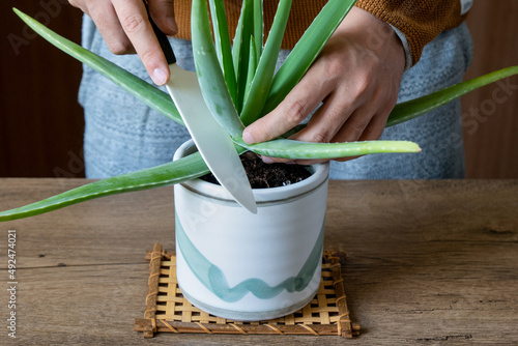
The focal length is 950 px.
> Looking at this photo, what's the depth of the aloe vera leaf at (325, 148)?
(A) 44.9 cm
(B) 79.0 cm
B
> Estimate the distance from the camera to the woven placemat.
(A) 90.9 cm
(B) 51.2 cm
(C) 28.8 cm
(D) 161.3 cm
A
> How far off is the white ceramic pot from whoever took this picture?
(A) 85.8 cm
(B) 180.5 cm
A
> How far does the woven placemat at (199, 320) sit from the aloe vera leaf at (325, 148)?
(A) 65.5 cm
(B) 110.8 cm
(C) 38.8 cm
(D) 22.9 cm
D
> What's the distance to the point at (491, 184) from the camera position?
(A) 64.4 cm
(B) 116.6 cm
B
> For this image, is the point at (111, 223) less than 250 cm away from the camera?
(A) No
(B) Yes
B
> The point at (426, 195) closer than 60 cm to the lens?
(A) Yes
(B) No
B
